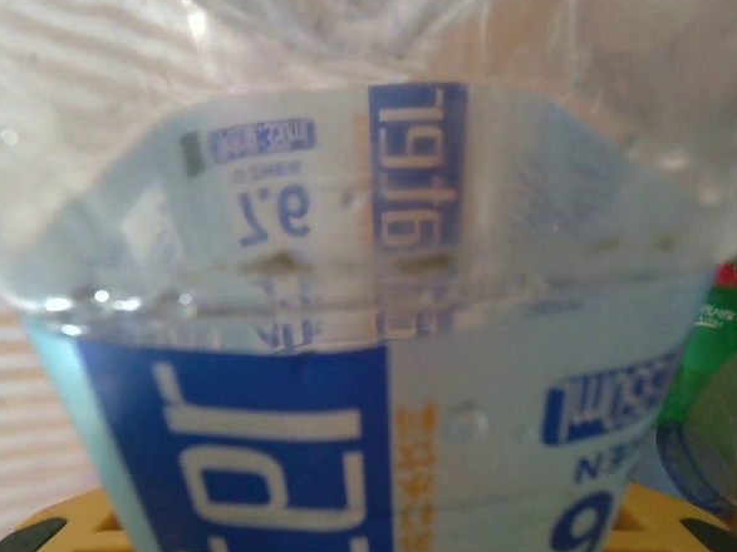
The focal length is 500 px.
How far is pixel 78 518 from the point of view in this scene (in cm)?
6.1

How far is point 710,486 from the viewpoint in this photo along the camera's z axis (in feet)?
0.521

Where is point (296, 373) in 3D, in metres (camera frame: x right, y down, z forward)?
(-0.005, 0.007, 0.035)

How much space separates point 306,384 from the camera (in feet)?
0.116

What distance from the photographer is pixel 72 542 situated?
0.190 feet

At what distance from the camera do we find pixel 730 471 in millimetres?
157

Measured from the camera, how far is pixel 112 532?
6.1 cm

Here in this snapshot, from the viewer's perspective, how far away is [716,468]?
15.9 cm

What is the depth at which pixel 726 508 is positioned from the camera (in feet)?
0.520

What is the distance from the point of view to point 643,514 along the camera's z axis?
6.3 centimetres
